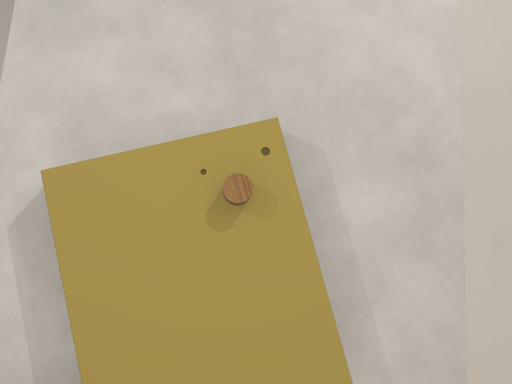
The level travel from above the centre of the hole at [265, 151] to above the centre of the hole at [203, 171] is 4.8 cm.
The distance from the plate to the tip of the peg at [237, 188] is 1.1 cm.
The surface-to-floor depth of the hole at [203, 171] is 0.5 cm.
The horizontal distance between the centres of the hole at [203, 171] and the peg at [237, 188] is 2.8 cm.
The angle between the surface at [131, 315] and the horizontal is 0 deg.
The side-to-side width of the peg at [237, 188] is 2.2 cm.
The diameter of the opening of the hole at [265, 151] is 0.7 cm.
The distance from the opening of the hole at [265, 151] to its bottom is 0.6 cm.
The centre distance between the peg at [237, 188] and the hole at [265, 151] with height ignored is 3.7 cm.
